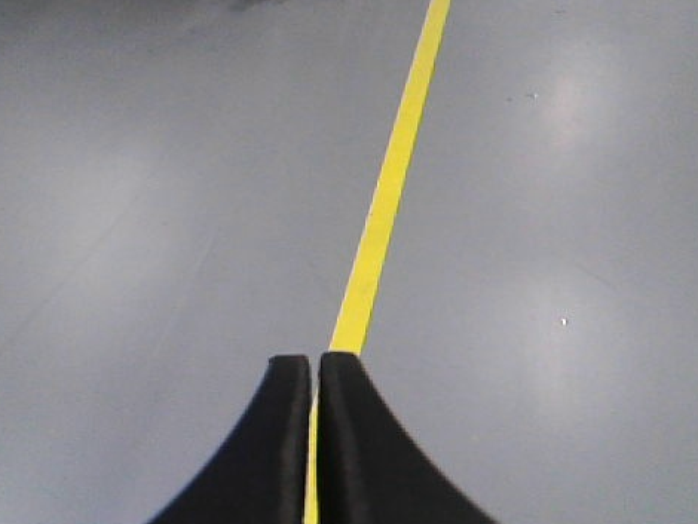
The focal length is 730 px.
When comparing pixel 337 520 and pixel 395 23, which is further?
pixel 395 23

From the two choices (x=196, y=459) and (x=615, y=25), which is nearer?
(x=196, y=459)

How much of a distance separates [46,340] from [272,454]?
4.207 feet

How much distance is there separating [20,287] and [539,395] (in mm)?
943

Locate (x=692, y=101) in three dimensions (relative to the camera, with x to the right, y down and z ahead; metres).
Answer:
(0.838, -0.394, 1.834)

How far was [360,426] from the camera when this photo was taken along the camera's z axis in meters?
0.11

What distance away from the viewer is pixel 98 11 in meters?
1.97

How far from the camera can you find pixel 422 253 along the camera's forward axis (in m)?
1.45

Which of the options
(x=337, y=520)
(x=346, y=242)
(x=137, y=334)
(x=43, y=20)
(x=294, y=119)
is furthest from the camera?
(x=43, y=20)

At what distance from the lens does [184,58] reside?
184.2cm

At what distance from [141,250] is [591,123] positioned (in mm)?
1075

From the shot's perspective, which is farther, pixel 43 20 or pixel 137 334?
pixel 43 20

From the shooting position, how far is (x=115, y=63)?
181.8 cm

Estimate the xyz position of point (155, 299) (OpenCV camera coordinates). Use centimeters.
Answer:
(-35.6, 6.8, 133.9)

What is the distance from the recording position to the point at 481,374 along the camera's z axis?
1277mm

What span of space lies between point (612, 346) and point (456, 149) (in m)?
0.57

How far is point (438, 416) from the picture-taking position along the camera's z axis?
1220 mm

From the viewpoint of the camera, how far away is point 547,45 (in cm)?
197.0

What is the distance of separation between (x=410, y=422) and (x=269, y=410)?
106.4 cm

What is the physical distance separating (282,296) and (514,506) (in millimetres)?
527

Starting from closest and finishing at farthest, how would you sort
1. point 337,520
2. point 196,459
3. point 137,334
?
point 337,520 → point 196,459 → point 137,334

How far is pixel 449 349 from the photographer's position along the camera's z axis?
130.6cm

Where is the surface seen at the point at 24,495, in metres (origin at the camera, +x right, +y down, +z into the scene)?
(-0.480, 0.345, 1.090)
